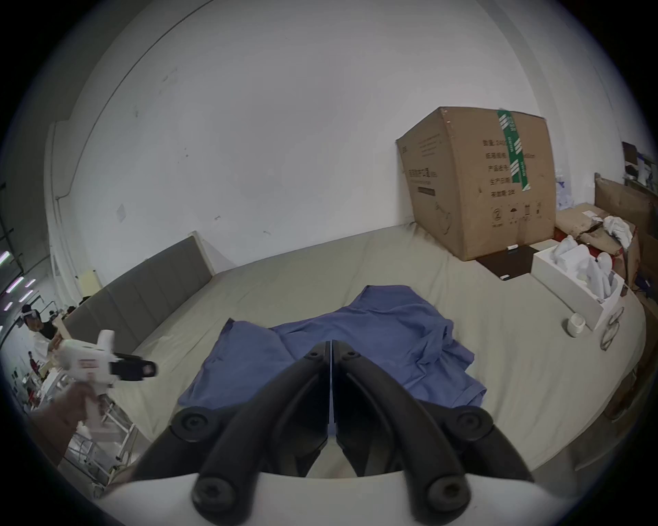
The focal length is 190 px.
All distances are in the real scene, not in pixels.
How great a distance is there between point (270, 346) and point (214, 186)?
119.5cm

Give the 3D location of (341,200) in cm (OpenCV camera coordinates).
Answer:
(7.6, -37.1, 111.0)

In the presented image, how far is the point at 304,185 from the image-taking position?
109.0cm

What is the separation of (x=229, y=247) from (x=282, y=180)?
636 mm

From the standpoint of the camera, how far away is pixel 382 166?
100.3 cm

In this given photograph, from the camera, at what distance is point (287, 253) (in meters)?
1.22

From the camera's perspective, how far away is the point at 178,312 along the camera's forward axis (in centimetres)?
88.4

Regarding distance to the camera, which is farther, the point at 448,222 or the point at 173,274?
the point at 173,274

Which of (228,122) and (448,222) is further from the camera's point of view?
(228,122)

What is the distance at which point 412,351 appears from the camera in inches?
12.50

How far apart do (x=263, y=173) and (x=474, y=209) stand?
1113 mm

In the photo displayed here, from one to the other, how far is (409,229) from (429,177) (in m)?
0.35

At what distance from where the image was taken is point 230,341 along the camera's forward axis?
49.4 cm

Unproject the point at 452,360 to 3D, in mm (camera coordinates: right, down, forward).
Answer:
(213, 169, 266)

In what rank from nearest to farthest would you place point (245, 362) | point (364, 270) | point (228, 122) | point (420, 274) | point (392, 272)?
point (245, 362) < point (420, 274) < point (392, 272) < point (364, 270) < point (228, 122)

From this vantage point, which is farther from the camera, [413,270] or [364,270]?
[364,270]

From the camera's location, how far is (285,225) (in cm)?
120.3

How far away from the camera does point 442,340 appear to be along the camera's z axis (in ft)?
0.98

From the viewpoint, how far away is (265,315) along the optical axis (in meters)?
0.61

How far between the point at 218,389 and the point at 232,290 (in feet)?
2.17

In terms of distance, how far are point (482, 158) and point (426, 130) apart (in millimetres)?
228

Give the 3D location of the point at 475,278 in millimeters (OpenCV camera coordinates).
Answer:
(418, 45, 451)

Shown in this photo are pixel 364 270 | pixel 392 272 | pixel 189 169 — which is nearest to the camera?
pixel 392 272
